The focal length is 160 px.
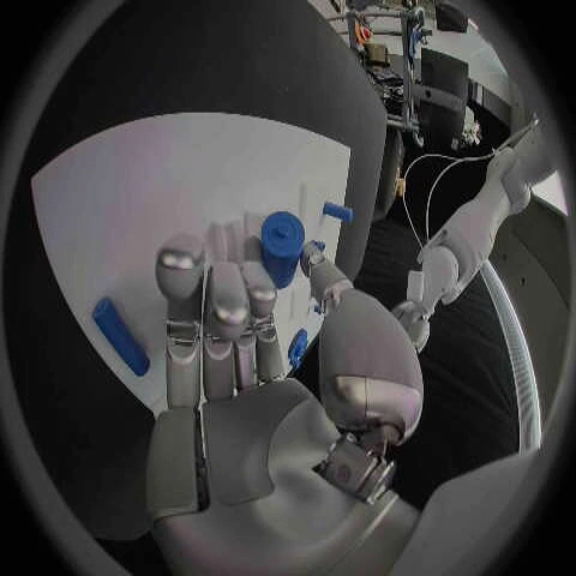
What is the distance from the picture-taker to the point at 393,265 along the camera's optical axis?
1.449m

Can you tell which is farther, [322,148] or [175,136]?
[322,148]

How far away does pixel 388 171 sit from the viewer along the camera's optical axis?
992 mm

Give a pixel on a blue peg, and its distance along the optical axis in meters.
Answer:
[336,213], 0.211 meters

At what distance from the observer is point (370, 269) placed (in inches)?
54.93

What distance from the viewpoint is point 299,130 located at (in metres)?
0.140

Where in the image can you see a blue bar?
(119, 337)

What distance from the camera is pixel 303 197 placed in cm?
18.2

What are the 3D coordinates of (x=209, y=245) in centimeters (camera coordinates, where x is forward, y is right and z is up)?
(11.5, -5.6, 2.6)

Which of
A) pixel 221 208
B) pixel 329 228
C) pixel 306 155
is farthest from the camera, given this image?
pixel 329 228

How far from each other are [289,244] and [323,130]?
160mm

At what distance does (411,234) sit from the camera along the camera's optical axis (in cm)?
196.4

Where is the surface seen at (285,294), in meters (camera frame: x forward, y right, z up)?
(0.226, 0.003, -0.007)

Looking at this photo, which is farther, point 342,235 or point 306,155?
point 342,235

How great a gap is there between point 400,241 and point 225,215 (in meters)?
2.359

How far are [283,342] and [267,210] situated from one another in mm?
195

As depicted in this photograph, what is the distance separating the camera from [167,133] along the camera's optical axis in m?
0.064

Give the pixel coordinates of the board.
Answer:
(133, 204)

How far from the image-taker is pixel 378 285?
126.4 centimetres

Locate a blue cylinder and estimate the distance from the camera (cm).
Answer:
(283,246), 12.1 cm

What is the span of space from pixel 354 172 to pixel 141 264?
38.0 cm
